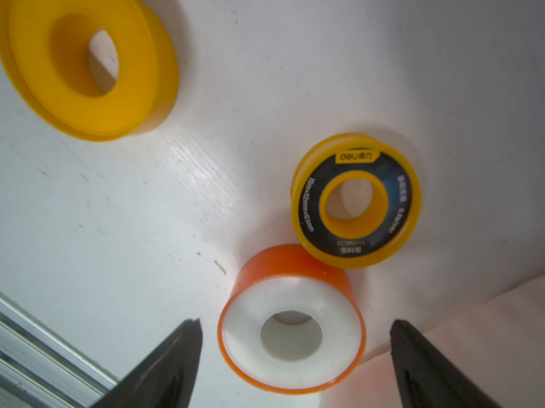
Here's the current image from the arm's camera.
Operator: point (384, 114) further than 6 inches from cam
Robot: no
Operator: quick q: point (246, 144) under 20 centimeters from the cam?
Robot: yes
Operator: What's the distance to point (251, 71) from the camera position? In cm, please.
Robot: 9.9 centimeters, roughly.
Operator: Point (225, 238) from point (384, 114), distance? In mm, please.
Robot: About 96 millimeters apart.
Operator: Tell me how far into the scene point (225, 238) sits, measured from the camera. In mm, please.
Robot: Around 125 millimeters.
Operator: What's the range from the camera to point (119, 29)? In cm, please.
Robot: Point (119, 29) sits about 8.4 centimeters away.
